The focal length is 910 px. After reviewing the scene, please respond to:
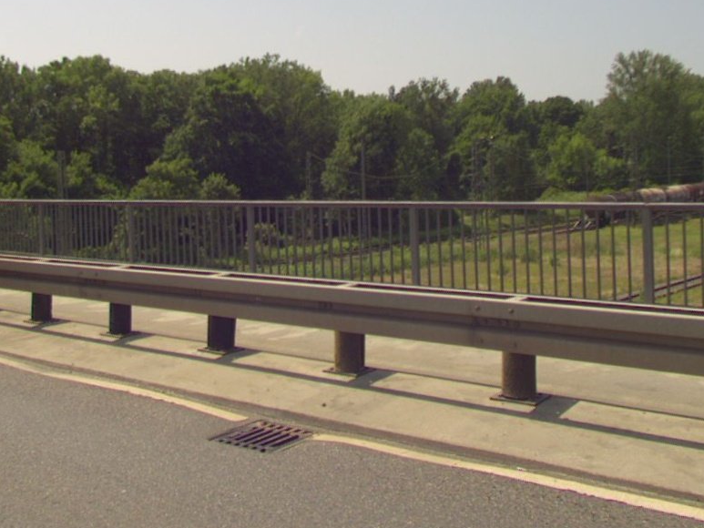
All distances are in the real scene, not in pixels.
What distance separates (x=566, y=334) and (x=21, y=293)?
154ft

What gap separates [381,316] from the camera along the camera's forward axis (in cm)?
5922

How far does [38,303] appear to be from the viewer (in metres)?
8.94

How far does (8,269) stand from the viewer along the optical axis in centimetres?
865

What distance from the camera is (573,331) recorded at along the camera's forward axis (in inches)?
2119

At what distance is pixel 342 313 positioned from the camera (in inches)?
2398

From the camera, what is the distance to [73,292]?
8.07 metres

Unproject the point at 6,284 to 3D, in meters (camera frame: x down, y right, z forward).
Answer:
(0.20, -3.35, 8.57)

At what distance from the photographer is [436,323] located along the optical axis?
184ft

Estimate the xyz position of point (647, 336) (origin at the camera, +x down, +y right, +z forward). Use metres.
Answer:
(3.61, 15.55, 50.79)

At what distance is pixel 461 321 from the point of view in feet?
186

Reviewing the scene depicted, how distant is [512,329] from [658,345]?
9611 mm

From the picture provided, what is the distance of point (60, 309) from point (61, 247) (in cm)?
386

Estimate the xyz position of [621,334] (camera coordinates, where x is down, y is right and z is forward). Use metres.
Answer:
(3.55, 14.22, 50.87)

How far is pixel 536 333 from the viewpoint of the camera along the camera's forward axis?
55016 millimetres
